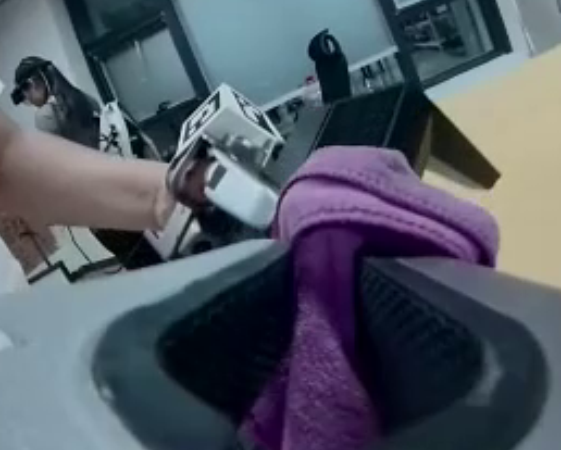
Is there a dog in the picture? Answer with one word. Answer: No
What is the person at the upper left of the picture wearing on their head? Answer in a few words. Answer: A dark cap
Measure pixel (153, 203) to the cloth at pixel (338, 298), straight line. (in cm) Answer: Going straight from pixel (153, 203) to the cloth at pixel (338, 298) covers 26.6 centimeters.
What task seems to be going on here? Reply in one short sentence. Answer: A gripper is holding and moving a purple cloth.
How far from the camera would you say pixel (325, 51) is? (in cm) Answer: The distance between the camera and pixel (325, 51) comes out to 150.7 centimeters.
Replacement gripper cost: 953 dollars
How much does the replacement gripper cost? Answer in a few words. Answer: 953 dollars
